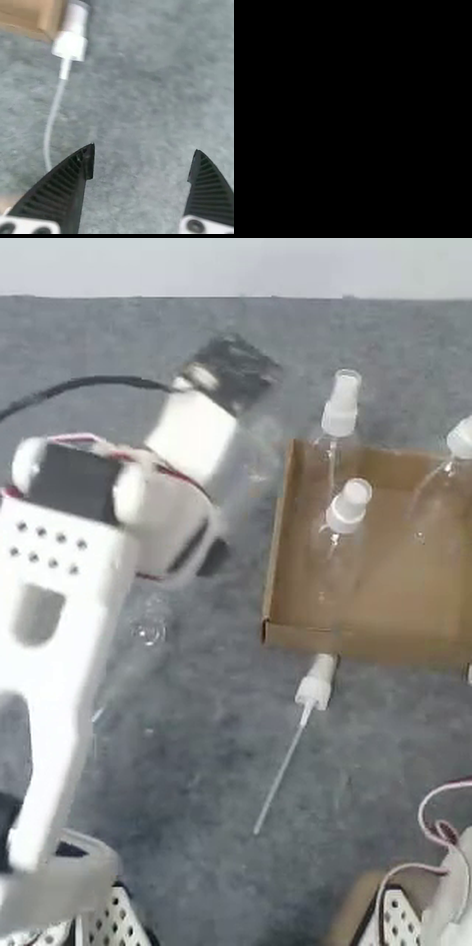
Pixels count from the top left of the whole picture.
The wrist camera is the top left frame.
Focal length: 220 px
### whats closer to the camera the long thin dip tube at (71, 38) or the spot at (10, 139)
the long thin dip tube at (71, 38)

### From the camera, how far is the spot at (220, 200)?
3.4 in

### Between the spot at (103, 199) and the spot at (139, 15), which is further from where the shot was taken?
the spot at (103, 199)

